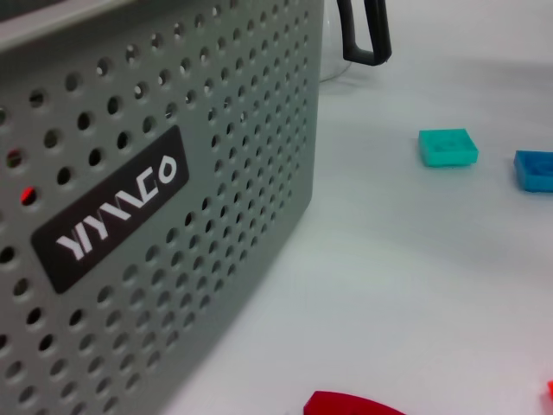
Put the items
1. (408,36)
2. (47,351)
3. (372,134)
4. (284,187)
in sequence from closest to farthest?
(47,351) → (284,187) → (372,134) → (408,36)

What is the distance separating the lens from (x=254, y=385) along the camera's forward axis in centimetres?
22.3

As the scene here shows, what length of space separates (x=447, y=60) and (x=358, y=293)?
0.328 metres

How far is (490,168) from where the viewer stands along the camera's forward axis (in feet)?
1.155

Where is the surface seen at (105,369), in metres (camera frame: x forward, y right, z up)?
(0.165, -0.051, -0.049)

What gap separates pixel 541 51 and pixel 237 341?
0.447 m

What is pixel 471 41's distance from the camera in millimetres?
546

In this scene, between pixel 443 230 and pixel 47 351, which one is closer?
pixel 47 351

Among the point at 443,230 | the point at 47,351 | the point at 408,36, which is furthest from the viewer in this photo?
the point at 408,36

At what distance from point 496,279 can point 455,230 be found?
41 mm

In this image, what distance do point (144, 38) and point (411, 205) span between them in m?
0.221

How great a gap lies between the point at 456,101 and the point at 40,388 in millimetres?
387

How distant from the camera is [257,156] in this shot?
22.2cm

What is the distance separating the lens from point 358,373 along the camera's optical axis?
8.92 inches

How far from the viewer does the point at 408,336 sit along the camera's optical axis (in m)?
0.241

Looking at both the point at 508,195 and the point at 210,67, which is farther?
the point at 508,195

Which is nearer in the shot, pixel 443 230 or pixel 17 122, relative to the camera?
pixel 17 122

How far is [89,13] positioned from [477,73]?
43.4 cm

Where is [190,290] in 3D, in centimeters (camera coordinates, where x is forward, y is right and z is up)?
(19.6, -3.0, -2.9)

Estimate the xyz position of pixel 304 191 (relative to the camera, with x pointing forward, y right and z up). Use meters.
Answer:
(0.291, 0.019, 0.011)

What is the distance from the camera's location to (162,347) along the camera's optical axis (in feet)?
0.618

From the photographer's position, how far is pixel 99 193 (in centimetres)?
14.2

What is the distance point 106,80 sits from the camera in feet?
0.440
